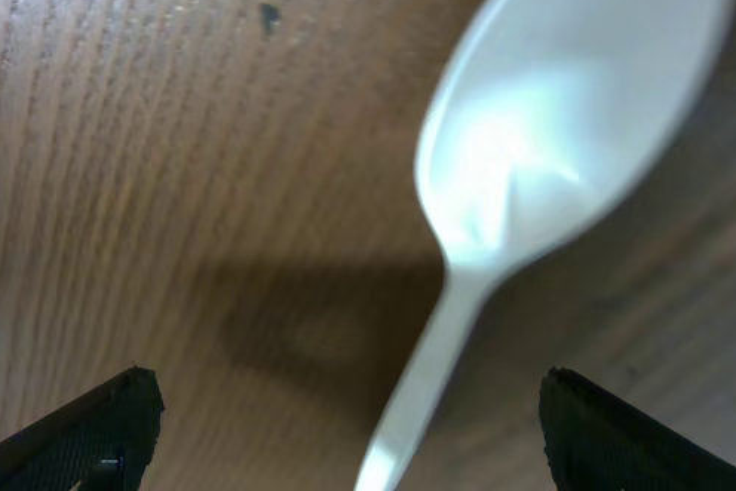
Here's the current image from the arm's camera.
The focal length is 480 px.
Prompt: sideways + vertical offset from gripper axis to the white spoon at (x=580, y=66)
Response: right 3.6 cm / up 6.2 cm

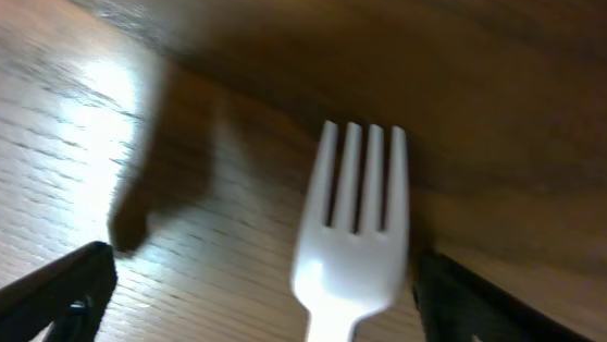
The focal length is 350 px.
Prompt: sideways + vertical offset from gripper axis to the white fork at (x=348, y=266)
Response: right 2.0 cm / up 1.1 cm

